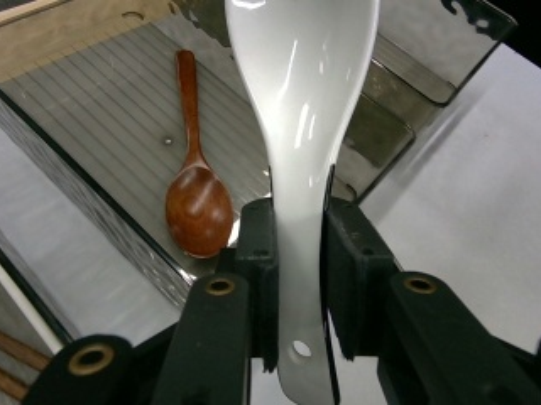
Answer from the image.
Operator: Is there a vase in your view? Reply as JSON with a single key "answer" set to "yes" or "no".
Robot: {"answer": "no"}
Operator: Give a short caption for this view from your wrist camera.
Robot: Gripper holding a spoon above a clear tray
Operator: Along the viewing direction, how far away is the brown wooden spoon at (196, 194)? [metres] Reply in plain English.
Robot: Depth: 0.223 m.
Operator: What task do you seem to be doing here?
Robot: I seem to be moving a white spoon into or out of a see-through tray.
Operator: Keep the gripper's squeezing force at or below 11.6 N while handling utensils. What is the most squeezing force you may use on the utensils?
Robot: I may use at most 11.6 N of squeezing force.
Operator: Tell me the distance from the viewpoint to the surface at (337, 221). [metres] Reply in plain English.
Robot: I'd estimate 0.085 m.
